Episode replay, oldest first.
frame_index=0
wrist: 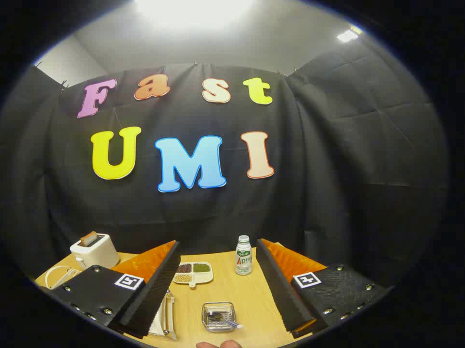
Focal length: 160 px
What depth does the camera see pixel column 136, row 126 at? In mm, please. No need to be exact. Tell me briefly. About 660 millimetres.
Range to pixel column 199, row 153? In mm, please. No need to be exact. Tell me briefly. It's 748 millimetres away.
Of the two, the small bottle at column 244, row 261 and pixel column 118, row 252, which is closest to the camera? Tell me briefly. I'd say the small bottle at column 244, row 261.
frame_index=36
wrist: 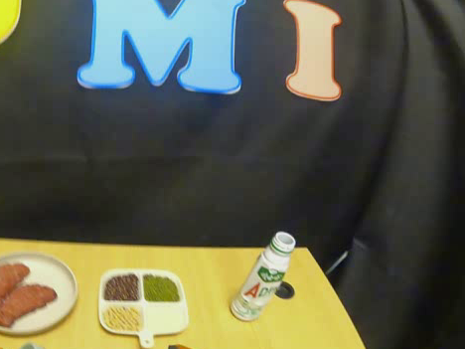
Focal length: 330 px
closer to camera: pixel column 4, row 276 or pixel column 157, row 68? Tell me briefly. I'd say pixel column 4, row 276.
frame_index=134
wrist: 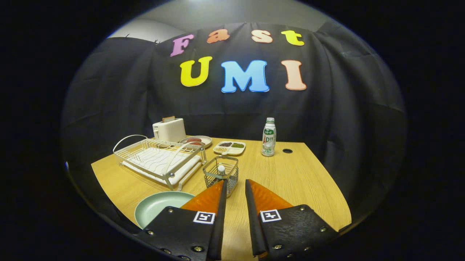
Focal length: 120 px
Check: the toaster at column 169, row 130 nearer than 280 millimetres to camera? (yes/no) No
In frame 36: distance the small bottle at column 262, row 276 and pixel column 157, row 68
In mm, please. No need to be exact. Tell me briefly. Roughly 466 millimetres.
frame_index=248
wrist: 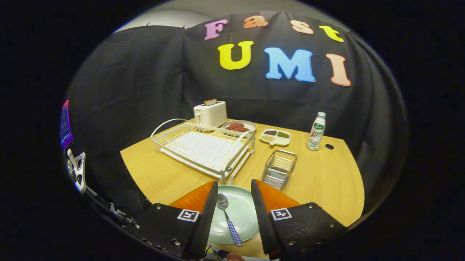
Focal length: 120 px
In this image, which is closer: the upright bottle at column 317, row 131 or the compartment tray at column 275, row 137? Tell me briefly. That would be the upright bottle.
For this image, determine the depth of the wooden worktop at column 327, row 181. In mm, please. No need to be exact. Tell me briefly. The camera is 273 millimetres from the wooden worktop at column 327, row 181.
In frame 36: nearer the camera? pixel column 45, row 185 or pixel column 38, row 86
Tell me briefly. Pixel column 38, row 86 sits closer.
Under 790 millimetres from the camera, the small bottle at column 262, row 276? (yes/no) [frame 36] Yes
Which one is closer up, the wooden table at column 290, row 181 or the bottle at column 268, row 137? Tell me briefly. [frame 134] The wooden table, by the look of it.
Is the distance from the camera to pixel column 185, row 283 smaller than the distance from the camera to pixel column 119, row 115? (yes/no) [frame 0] Yes
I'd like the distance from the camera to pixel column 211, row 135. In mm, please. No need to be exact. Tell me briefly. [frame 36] Somewhere near 708 millimetres.
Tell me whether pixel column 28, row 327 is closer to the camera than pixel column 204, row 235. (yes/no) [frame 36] Yes
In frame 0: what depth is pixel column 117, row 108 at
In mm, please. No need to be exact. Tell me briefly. Pixel column 117, row 108 sits about 625 millimetres away.
